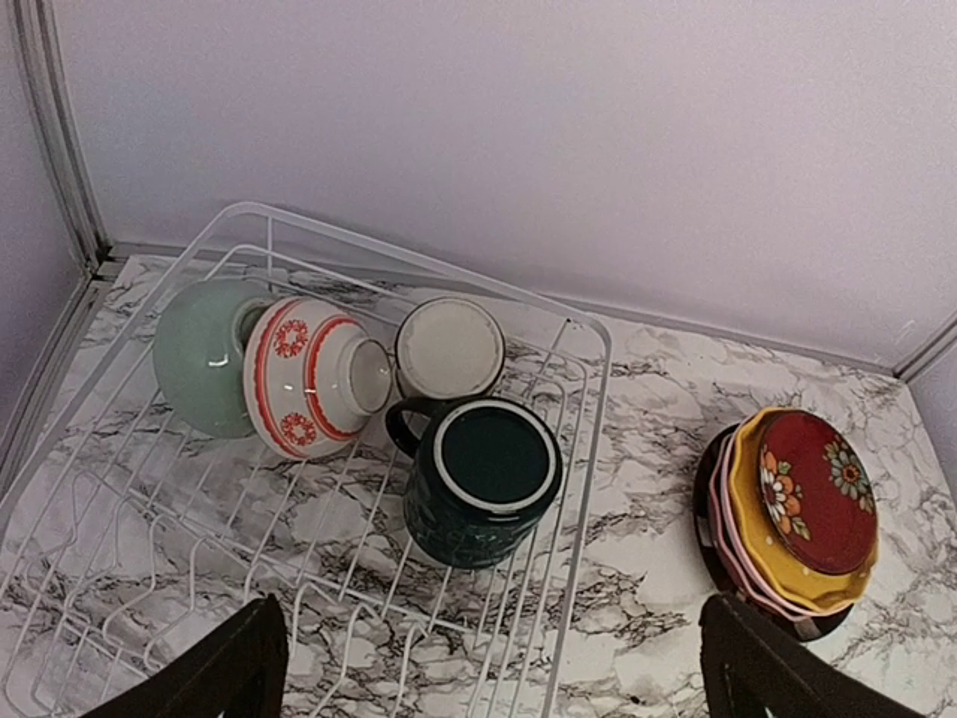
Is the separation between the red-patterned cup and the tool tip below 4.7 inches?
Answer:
No.
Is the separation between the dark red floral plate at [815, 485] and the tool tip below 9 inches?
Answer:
No.
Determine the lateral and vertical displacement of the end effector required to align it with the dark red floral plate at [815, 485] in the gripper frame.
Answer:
11.7 inches to the right and 6.6 inches down.
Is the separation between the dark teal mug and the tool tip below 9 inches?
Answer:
Yes.
